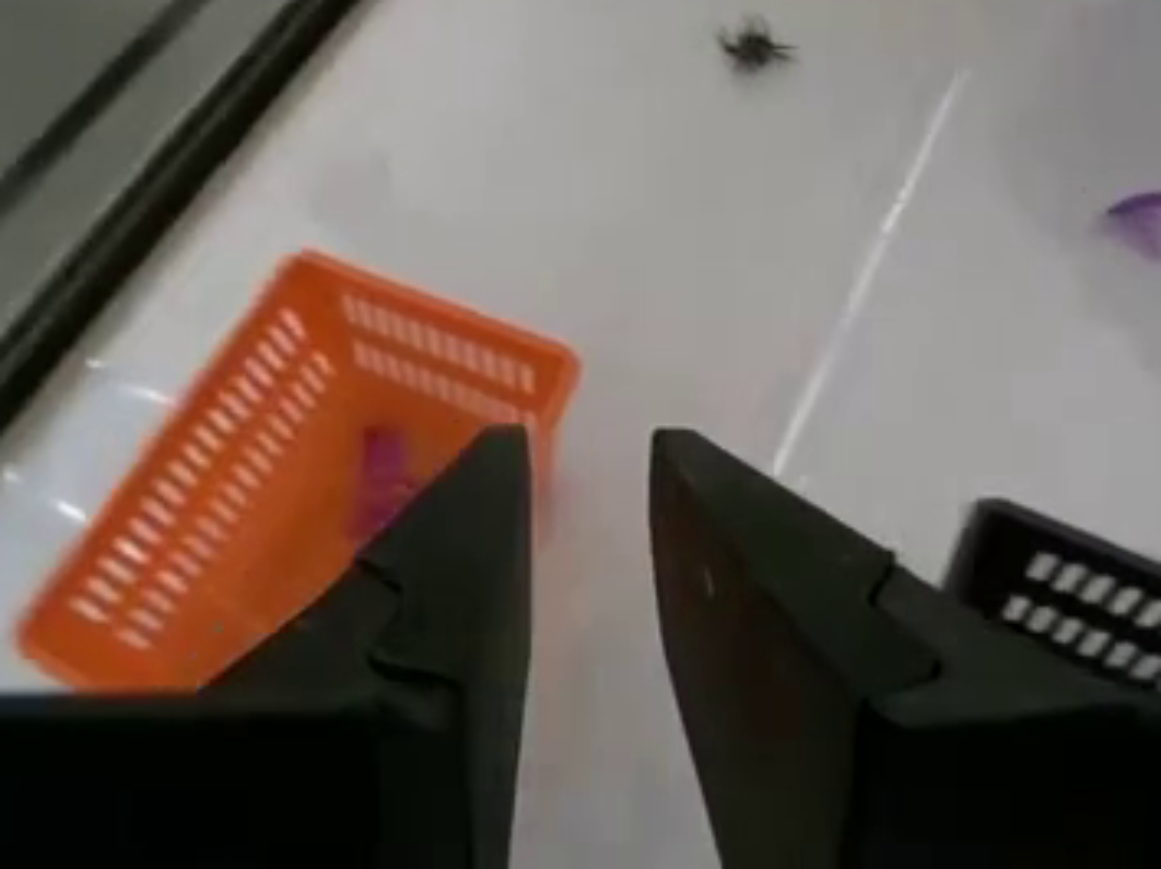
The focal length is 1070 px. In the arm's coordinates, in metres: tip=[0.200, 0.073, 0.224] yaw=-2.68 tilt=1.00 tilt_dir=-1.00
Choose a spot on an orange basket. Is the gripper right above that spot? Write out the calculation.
Orange basket: pixel (359, 359)
Going straight down, the gripper lands at: (665, 853)
Gap right in the picture ≈ -0.096 m
Gap up in the picture ≈ 0.163 m
Picture right, in the arm's axes = (cos(yaw), sin(yaw)) = (cos(-2.68), sin(-2.68)) = (-0.895, -0.445)
Picture up, in the arm's axes = (-sin(yaw), cos(yaw)) = (0.445, -0.895)
Move = gap right · picture right + gap up · picture up = -0.096 · (-0.895, -0.445) + 0.163 · (0.445, -0.895) = (0.158, -0.103) m
New position = tip + move = (0.200, 0.073) + (0.158, -0.103) = (0.358, -0.030) m
Length of the move = √(0.158² + (-0.103)²) = 0.189 m
Lined up (within 0.02 m)? 0.189 ≥ 0.02, so no
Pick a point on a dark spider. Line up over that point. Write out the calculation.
Dark spider: pixel (752, 47)
Going straight down, the gripper lands at: (665, 853)
Gap right in the picture ≈ 0.066 m
Gap up in the picture ≈ 0.309 m
Picture right, in the arm's axes = (cos(yaw), sin(yaw)) = (cos(-2.68), sin(-2.68)) = (-0.895, -0.445)
Picture up, in the arm's axes = (-sin(yaw), cos(yaw)) = (0.445, -0.895)
Move = gap right · picture right + gap up · picture up = 0.066 · (-0.895, -0.445) + 0.309 · (0.445, -0.895) = (0.078, -0.306) m
New position = tip + move = (0.200, 0.073) + (0.078, -0.306) = (0.278, -0.233) m
Length of the move = √(0.078² + (-0.306)²) = 0.316 m
Lined up already (within 0.02 m)? 0.316 ≥ 0.02, so no
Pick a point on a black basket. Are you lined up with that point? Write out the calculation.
Black basket: pixel (1152, 627)
Going straight down, the gripper lands at: (665, 853)
Gap right in the picture ≈ 0.131 m
Gap up in the picture ≈ 0.044 m
Picture right, in the arm's axes = (cos(yaw), sin(yaw)) = (cos(-2.68), sin(-2.68)) = (-0.895, -0.445)
Picture up, in the arm's axes = (-sin(yaw), cos(yaw)) = (0.445, -0.895)
Move = gap right · picture right + gap up · picture up = 0.131 · (-0.895, -0.445) + 0.044 · (0.445, -0.895) = (-0.098, -0.098) m
New position = tip + move = (0.200, 0.073) + (-0.098, -0.098) = (0.102, -0.025) m
Length of the move = √((-0.098)² + (-0.098)²) = 0.139 m
Lined up (within 0.02 m)? 0.139 ≥ 0.02, so no
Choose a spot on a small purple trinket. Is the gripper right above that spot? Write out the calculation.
Small purple trinket: pixel (1136, 214)
Going straight down, the gripper lands at: (665, 853)
Gap right in the picture ≈ 0.187 m
Gap up in the picture ≈ 0.201 m
Picture right, in the arm's axes = (cos(yaw), sin(yaw)) = (cos(-2.68), sin(-2.68)) = (-0.895, -0.445)
Picture up, in the arm's axes = (-sin(yaw), cos(yaw)) = (0.445, -0.895)
Move = gap right · picture right + gap up · picture up = 0.187 · (-0.895, -0.445) + 0.201 · (0.445, -0.895) = (-0.078, -0.263) m
New position = tip + move = (0.200, 0.073) + (-0.078, -0.263) = (0.122, -0.190) m
Length of the move = √((-0.078)² + (-0.263)²) = 0.274 m
Lined up (within 0.02 m)? 0.274 ≥ 0.02, so no
